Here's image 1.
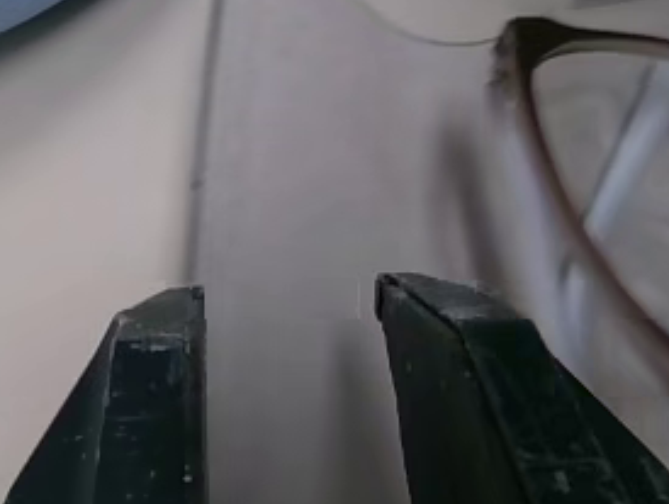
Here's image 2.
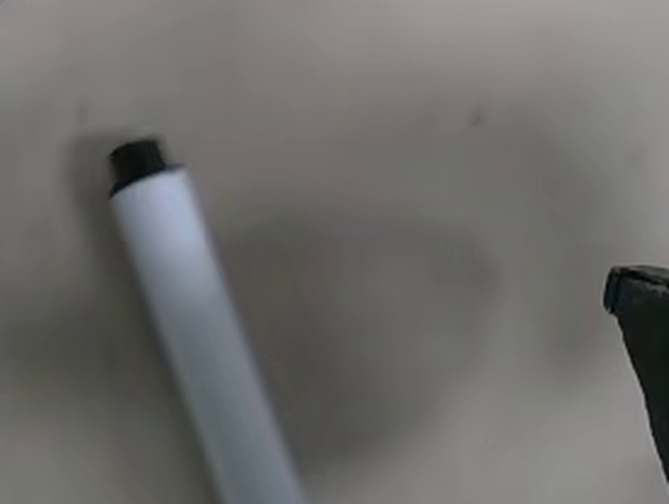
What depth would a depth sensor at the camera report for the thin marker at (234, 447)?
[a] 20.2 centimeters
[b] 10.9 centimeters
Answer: b
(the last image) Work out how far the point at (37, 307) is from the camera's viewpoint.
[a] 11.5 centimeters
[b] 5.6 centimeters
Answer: a
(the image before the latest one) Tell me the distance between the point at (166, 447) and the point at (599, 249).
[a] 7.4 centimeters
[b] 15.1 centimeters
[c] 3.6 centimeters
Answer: a
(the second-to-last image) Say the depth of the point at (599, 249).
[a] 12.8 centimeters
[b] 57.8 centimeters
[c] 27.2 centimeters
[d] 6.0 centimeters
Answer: a
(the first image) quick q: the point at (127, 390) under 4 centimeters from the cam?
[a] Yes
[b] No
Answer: b
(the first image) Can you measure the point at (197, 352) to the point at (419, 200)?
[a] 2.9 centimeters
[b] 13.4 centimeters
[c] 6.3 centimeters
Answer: c
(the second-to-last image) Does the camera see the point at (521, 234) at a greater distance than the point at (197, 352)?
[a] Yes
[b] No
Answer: a
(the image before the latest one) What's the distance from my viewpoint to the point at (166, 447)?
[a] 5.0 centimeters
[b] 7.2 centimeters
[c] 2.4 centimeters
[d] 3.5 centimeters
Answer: b
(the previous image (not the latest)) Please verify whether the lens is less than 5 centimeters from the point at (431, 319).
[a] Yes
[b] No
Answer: b
